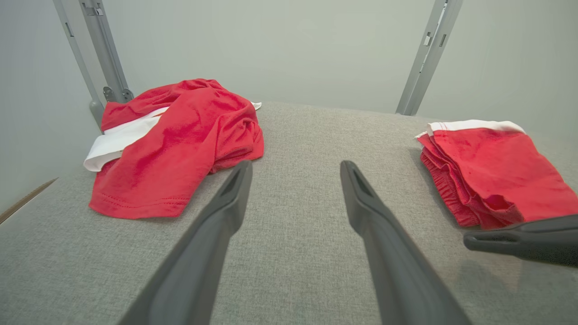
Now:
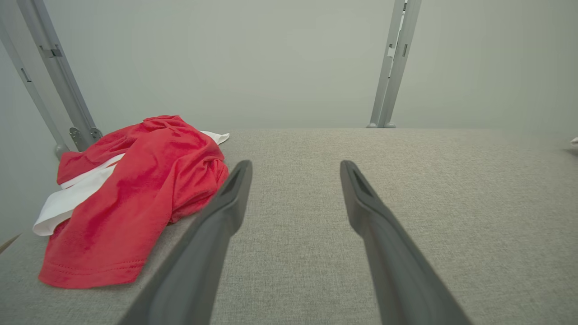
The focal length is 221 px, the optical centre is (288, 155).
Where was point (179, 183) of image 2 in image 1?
[221, 136]
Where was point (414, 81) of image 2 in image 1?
[448, 74]
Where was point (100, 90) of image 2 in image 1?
[135, 52]
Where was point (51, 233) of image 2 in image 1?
[99, 170]
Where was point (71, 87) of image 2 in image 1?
[108, 46]
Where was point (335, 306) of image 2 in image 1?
[361, 261]
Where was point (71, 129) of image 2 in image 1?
[105, 88]
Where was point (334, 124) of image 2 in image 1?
[359, 110]
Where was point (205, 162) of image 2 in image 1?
[244, 122]
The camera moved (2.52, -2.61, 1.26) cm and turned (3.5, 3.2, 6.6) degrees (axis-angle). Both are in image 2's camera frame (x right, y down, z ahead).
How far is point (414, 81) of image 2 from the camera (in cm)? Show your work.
Same point in image 1: (448, 74)
Lens distortion: small
Without the rotation = (448, 74) rotated by (-3.5, -3.2, -6.6) degrees = (418, 76)
Disparity in y = 76 − 81 = -5 px, too small to triangulate
Estimated depth ≈ 72.6 cm
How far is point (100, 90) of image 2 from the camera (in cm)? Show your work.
Same point in image 1: (135, 52)
Lens distortion: too large to triangulate
Estimated depth ≈ 68.7 cm
